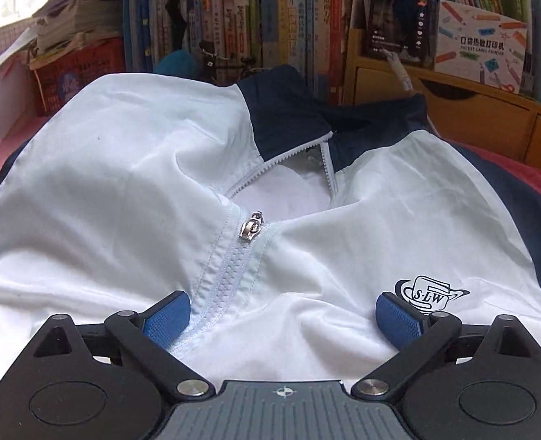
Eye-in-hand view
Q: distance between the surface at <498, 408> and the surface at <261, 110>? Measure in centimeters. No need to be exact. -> approx. 29 centimeters
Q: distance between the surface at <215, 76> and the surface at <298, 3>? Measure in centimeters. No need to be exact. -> approx. 16 centimeters
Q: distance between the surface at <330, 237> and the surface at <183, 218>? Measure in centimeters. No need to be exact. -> approx. 8 centimeters
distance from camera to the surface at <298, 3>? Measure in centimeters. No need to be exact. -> approx. 33 centimeters
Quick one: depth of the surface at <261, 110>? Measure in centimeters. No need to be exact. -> approx. 28 centimeters
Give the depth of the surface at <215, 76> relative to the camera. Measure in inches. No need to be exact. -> approx. 17 inches
